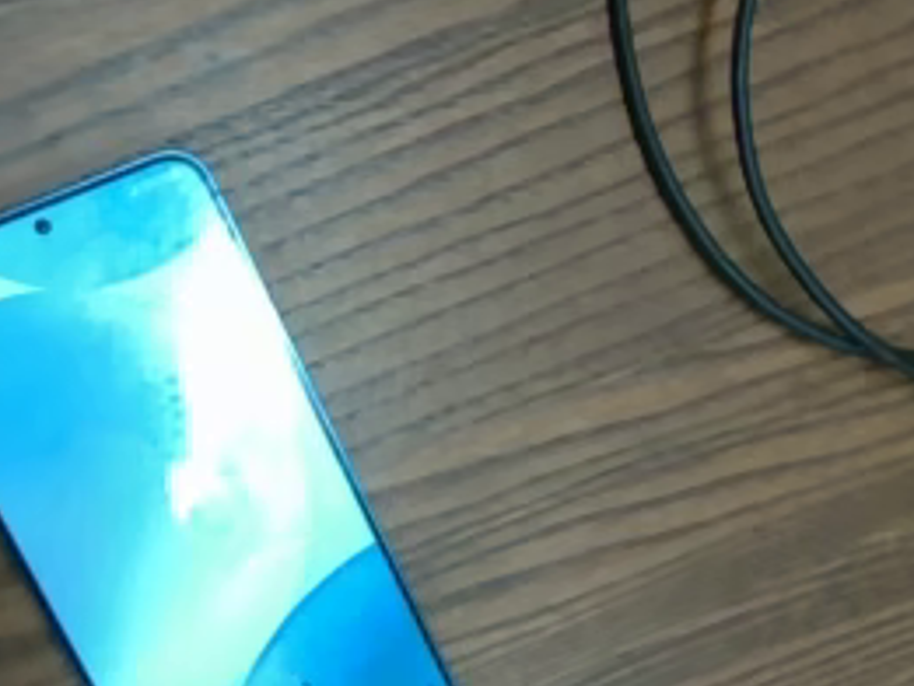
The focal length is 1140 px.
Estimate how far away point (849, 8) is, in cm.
32.3
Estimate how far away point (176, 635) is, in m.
0.26
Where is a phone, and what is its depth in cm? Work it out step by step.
Location: (89, 334)
Endpoints: (37, 586), (334, 438)
Apparent size = √((334 - 37)² + (586 - 438)²) = 332 px
Actual size ≈ 7.3 cm
Depth = focal length · actual size / apparent size = 1140 · 7.3 / 332 = 25.1 cm
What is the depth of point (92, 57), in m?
0.26
